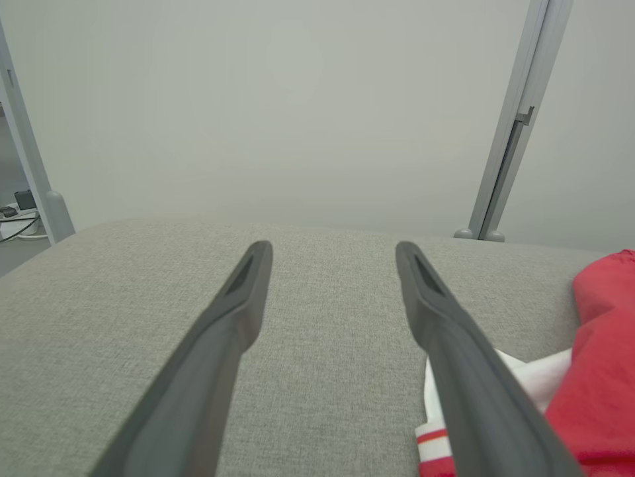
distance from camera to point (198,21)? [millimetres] Close to 561 millimetres.
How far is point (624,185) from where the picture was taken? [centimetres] The depth is 57.9 centimetres.
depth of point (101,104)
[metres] 0.661 metres or so.
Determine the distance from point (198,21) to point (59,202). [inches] Looks like 21.7 inches.
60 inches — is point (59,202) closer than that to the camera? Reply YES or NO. YES.
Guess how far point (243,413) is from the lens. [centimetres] Roughly 19.5 centimetres.
